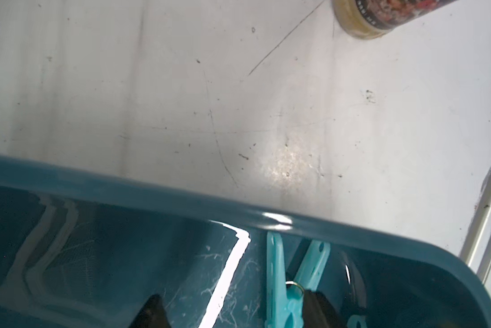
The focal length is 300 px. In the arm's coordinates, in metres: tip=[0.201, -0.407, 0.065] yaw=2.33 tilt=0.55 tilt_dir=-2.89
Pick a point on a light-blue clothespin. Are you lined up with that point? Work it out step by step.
Light-blue clothespin: at (285, 322)
Where the gripper would land: (201, 252)
Error right in the image ≈ 0.038 m
Error up in the image ≈ -0.032 m
Image right, in the arm's axes = (cos(yaw), sin(yaw)) = (cos(2.33), sin(2.33)) = (-0.688, 0.725)
Image up, in the arm's axes = (-sin(yaw), cos(yaw)) = (-0.725, -0.688)
Move = error right × image right + error up × image up = 0.038 × (-0.688, 0.725) + (-0.032) × (-0.725, -0.688) = (-0.003, 0.050) m
Goal = tip + move = (0.201, -0.407) + (-0.003, 0.050) = (0.198, -0.357) m
Distance to move = √((-0.003)² + 0.050²) = 0.050 m
Lined up (within 0.02 m)? 0.050 ≥ 0.02, so no
